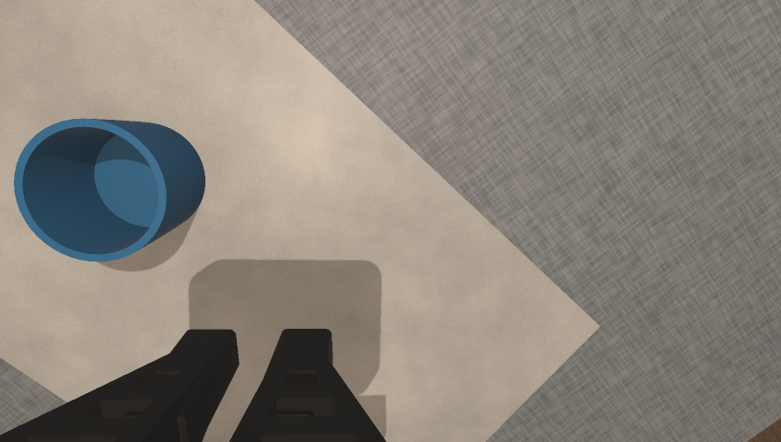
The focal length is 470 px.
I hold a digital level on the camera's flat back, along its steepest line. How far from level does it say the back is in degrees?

~12°

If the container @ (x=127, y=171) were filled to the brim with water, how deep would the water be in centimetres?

~4.7 cm

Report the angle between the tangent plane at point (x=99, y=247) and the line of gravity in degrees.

~0°

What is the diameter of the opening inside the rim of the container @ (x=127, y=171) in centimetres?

~4.6 cm

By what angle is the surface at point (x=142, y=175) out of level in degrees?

~0°

